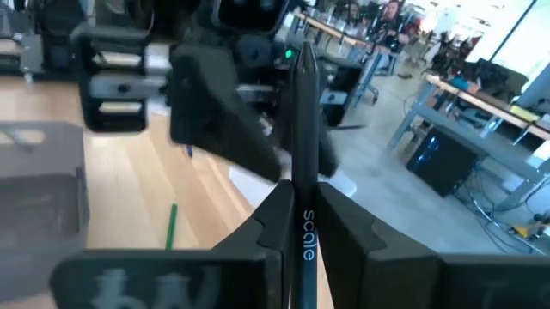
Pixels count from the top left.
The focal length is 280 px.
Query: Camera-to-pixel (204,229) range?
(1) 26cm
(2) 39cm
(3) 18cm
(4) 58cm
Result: (2)
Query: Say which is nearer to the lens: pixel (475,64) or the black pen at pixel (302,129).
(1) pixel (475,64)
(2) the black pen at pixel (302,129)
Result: (2)
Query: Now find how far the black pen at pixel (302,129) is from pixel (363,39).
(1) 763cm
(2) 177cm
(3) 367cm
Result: (3)
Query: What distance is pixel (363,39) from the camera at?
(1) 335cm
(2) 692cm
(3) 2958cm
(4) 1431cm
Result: (1)
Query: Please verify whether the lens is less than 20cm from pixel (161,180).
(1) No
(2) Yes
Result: (1)
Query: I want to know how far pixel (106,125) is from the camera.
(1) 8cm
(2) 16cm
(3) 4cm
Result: (2)
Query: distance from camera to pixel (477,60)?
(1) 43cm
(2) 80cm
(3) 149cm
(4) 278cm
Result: (4)
